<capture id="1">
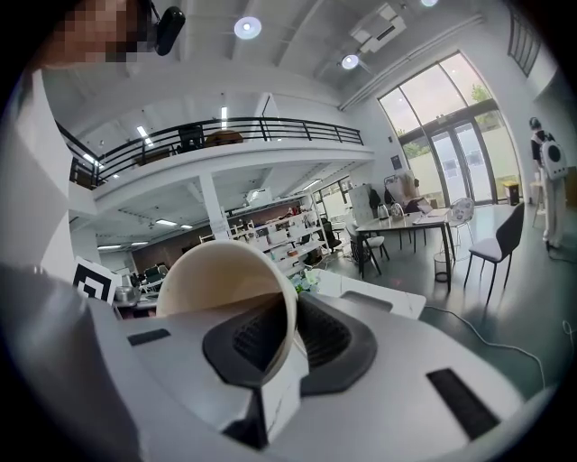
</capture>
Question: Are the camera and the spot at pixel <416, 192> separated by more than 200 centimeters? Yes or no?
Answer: Yes

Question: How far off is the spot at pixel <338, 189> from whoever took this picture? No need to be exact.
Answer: Somewhere near 634 centimeters.

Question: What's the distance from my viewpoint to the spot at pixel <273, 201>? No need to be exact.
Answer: Maybe 270 centimeters.

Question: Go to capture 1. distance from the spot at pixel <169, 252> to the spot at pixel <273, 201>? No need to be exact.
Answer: Straight line: 651 centimeters.

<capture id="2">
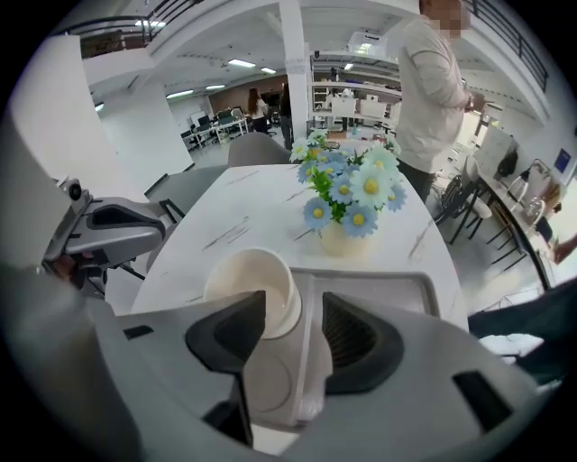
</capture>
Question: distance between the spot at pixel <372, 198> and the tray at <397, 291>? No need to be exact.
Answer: Just about 17 centimeters.

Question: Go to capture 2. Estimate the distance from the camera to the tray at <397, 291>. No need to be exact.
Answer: Its depth is about 17 centimeters.

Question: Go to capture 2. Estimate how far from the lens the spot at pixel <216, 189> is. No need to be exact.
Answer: It's about 43 centimeters away.

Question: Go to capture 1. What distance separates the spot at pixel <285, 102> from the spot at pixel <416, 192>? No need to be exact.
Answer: Roughly 484 centimeters.

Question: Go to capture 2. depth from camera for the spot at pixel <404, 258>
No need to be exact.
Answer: Approximately 21 centimeters.

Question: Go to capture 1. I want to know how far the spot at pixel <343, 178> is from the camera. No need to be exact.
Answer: Maybe 583 centimeters.

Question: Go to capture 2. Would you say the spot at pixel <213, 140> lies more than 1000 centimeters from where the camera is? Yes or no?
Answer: No

